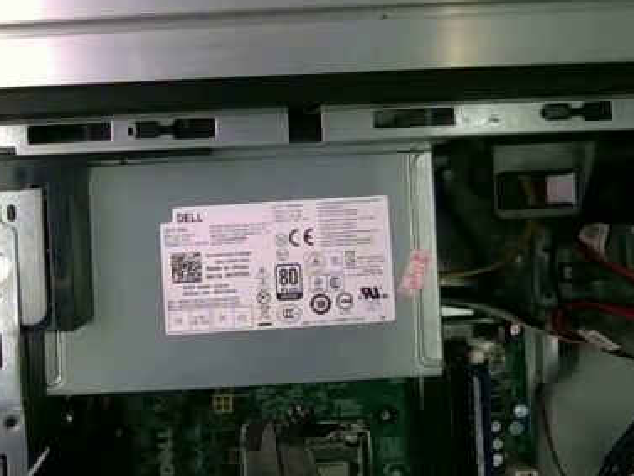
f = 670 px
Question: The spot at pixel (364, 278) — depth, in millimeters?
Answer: 229

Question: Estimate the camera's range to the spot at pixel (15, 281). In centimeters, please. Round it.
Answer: 20

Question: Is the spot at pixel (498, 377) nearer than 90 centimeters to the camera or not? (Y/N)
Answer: Y

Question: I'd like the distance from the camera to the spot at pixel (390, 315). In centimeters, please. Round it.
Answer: 23

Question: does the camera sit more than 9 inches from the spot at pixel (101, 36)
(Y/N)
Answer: Y

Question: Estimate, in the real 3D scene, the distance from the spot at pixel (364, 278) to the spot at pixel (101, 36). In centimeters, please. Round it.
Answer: 23

